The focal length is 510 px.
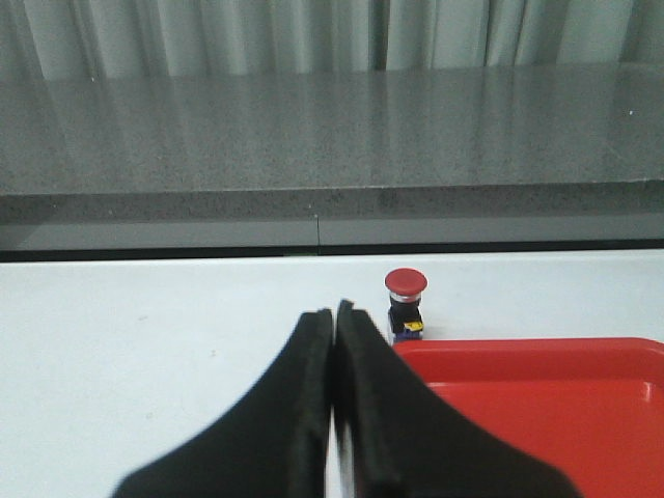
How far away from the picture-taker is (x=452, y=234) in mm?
620

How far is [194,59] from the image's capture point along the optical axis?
104.7 centimetres

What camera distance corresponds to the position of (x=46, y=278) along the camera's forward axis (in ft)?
2.004

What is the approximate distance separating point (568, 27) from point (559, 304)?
2.389ft

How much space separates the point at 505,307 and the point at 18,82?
3.411 feet

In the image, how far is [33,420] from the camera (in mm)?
435

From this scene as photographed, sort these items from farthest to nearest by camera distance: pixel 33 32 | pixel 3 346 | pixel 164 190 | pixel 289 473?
pixel 33 32 → pixel 164 190 → pixel 3 346 → pixel 289 473

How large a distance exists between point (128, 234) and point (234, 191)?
151 mm

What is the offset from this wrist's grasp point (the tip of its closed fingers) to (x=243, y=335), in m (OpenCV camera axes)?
(-0.090, 0.076, 0.401)

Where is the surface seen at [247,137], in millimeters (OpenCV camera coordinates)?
(-123, -131, 740)

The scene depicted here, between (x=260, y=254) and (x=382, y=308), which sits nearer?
(x=382, y=308)

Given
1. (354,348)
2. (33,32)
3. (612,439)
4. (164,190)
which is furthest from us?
(33,32)

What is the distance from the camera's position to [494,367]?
1.459 ft

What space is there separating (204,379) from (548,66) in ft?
2.987

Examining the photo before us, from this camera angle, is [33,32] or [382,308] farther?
[33,32]

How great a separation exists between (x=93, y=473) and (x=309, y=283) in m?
0.278

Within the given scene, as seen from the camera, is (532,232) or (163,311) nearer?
(163,311)

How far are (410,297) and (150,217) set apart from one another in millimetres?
334

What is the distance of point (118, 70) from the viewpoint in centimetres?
104.7

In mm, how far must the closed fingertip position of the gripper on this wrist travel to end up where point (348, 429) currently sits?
24

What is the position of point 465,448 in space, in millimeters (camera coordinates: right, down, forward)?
(15, 26, 60)

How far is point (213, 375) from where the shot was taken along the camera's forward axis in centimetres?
47.4

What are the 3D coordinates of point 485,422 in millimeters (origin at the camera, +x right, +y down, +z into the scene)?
(122, 156, 413)

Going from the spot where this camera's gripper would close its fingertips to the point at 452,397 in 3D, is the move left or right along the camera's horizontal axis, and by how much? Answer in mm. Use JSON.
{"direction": "right", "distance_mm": 103}

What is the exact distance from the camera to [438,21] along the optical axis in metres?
0.983

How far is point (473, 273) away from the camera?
594 mm

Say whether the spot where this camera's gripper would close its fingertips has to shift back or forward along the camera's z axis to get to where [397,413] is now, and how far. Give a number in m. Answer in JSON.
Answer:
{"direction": "back", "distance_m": 0.046}
